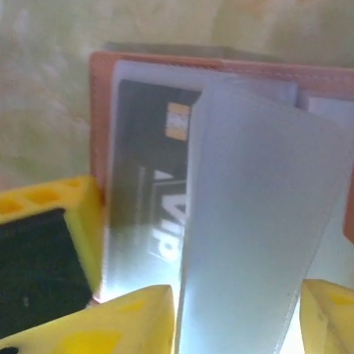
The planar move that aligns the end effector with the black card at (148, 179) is 2.9 cm to the left and 0.8 cm up.
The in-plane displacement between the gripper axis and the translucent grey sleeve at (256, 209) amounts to 0.6 cm to the right and 1.4 cm up.
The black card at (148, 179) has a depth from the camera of 13.1 cm.
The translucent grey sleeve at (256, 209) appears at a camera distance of 10.4 cm.
